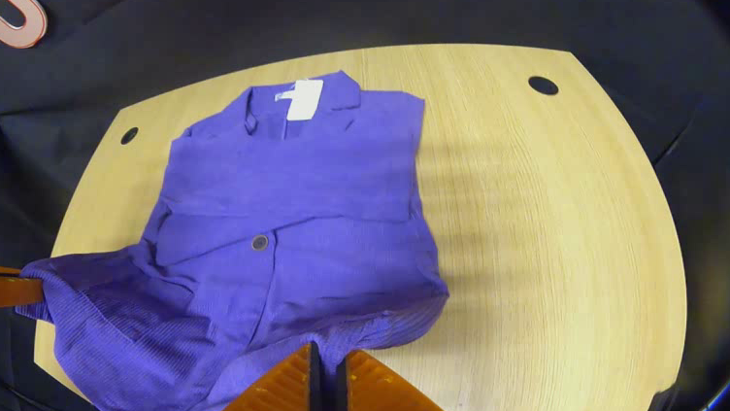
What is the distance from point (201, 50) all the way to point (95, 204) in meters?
0.40

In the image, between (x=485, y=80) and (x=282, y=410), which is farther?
(x=485, y=80)

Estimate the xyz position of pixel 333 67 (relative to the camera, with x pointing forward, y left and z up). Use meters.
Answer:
(0.526, 0.049, 0.289)

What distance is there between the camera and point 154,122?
0.53 m

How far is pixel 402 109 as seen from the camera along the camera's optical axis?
16.76 inches

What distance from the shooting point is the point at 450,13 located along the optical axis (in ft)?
1.41

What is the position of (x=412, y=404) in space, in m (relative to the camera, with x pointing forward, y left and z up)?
(0.086, -0.019, -0.076)

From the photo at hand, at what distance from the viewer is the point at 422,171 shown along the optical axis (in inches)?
14.74

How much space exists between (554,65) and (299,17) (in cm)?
48.2

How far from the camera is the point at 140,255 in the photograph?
32.7cm

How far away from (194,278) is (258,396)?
28.3 cm

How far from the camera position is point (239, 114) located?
18.35 inches

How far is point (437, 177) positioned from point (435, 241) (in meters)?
0.09

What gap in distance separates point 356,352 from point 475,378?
19.2 centimetres

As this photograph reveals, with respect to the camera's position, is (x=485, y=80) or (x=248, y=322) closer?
(x=248, y=322)

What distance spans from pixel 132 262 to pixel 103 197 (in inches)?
9.86

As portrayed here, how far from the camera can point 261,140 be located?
0.42 metres

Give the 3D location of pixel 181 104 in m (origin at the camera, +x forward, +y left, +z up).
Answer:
(0.550, 0.379, 0.253)

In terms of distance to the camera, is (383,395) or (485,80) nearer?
(383,395)

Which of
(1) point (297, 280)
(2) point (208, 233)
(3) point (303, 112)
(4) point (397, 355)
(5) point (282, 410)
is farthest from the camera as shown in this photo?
(3) point (303, 112)

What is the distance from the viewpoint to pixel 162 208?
0.36m

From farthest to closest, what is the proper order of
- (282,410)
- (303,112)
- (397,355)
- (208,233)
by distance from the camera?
(303,112), (208,233), (397,355), (282,410)

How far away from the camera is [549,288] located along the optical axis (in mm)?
277
